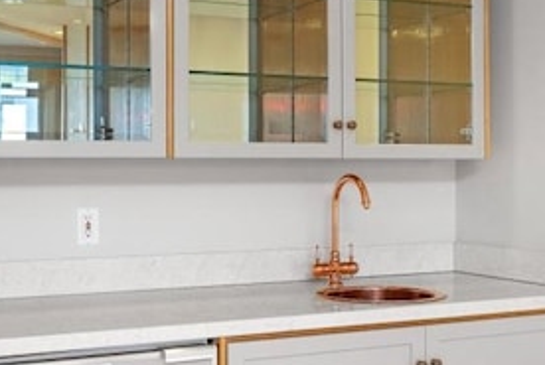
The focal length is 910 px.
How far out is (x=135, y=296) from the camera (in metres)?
2.64

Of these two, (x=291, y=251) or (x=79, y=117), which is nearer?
(x=79, y=117)

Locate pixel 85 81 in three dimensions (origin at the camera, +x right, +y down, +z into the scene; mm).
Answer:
(-506, -273, 2436)

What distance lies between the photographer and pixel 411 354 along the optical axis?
248cm

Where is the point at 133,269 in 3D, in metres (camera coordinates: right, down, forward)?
(-0.42, 0.26, 2.74)

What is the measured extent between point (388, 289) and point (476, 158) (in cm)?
54

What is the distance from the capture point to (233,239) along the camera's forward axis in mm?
2933

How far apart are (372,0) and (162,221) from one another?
3.11 ft

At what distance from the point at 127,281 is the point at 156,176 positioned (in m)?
0.34

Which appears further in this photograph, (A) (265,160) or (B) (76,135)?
(A) (265,160)

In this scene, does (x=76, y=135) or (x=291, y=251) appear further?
(x=291, y=251)

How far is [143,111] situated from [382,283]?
3.52 feet

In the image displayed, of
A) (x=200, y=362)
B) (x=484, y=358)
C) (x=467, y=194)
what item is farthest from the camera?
(x=467, y=194)

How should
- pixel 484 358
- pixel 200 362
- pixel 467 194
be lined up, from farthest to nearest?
pixel 467 194 > pixel 484 358 > pixel 200 362

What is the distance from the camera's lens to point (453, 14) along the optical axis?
117 inches

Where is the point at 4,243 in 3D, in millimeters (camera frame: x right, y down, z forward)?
(-772, 176, 2587)

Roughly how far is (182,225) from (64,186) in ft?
1.31

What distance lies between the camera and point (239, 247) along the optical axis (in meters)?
2.95

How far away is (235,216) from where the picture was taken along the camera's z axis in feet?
9.65

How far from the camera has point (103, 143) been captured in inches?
94.9

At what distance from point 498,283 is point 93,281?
4.26 ft

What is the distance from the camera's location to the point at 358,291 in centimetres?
294

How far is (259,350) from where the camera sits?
228cm
